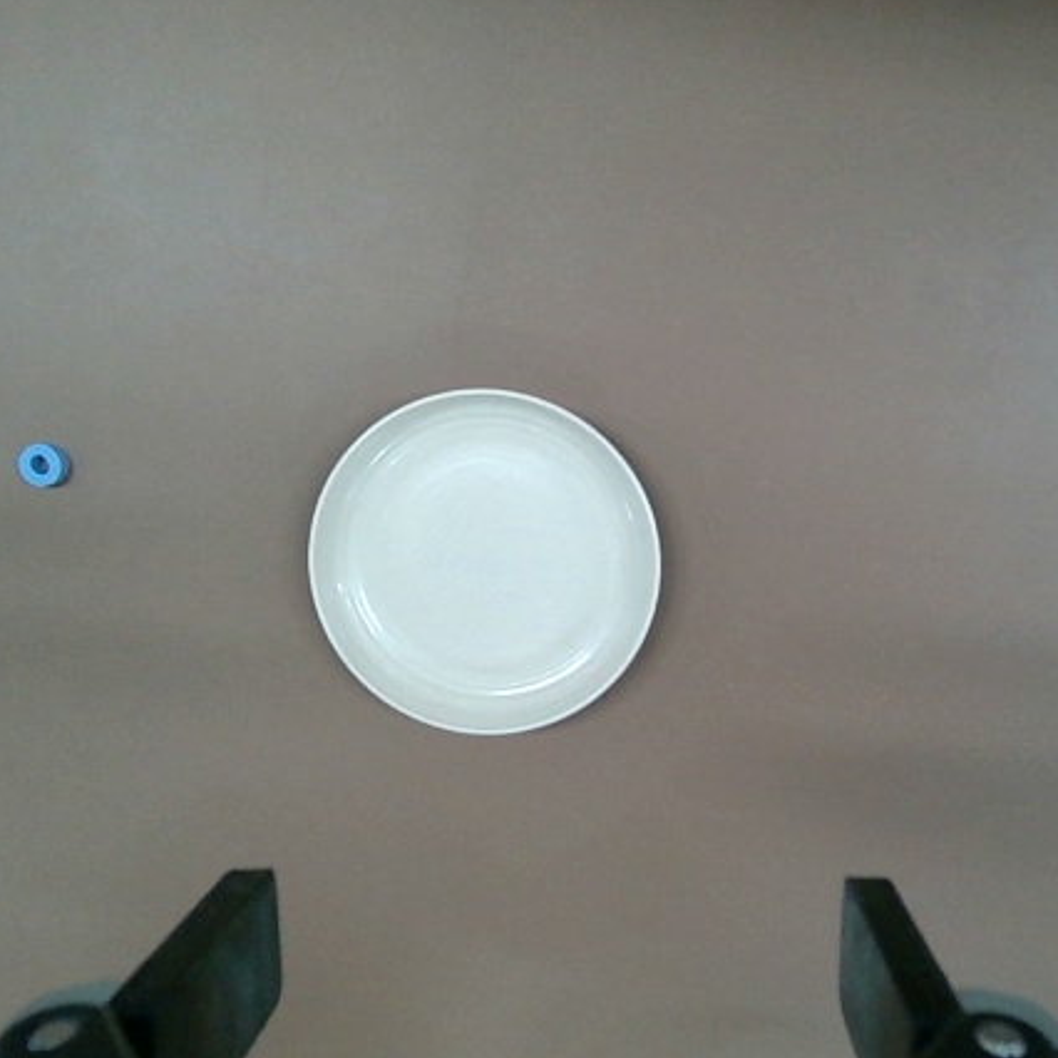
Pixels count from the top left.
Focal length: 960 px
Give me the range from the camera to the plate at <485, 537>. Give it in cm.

55.7

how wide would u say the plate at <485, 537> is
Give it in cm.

19.9

